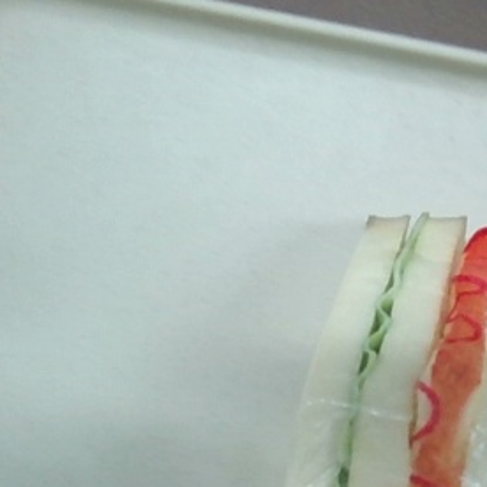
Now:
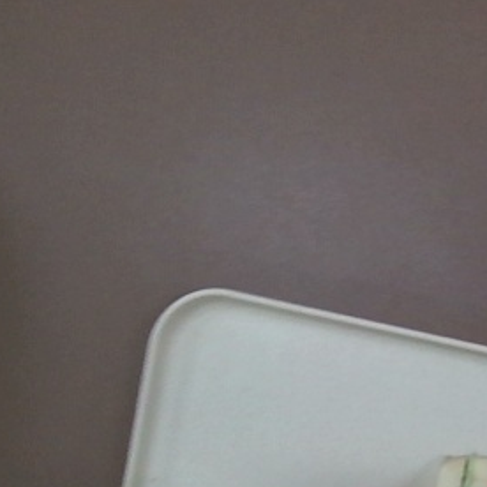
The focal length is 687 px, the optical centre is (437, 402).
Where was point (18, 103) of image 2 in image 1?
out of view
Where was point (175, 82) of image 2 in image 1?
out of view
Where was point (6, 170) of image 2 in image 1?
out of view
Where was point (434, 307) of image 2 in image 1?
out of view
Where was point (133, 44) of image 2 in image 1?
out of view
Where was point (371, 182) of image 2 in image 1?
out of view
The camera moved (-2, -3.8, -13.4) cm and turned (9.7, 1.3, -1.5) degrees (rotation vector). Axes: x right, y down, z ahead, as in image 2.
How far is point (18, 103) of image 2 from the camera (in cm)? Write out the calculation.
Match in image 1: out of view, so can't triangulate
Estimated depth ≈ 34.3 cm
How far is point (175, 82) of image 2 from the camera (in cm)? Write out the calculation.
Match in image 1: out of view, so can't triangulate
Estimated depth ≈ 34.2 cm
